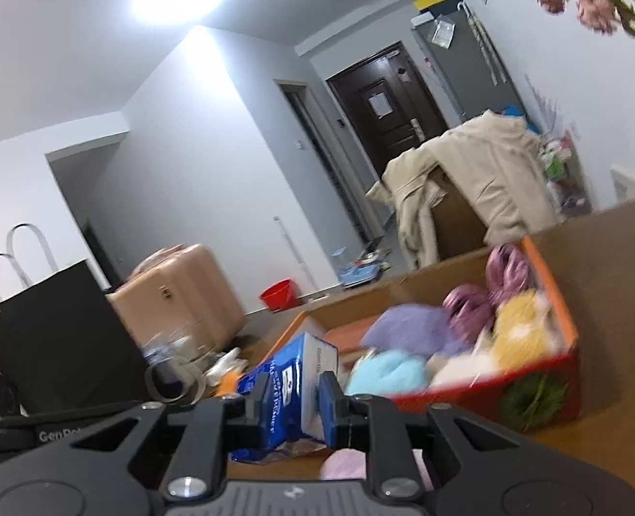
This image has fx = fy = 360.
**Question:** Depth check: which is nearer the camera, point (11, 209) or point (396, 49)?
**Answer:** Point (11, 209).

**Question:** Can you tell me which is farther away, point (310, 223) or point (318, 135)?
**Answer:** Point (318, 135).

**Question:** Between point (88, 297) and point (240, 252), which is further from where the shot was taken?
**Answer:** Point (240, 252).

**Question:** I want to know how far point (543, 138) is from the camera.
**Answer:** About 1.76 m.

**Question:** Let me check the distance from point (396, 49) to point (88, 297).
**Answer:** About 4.69 m.

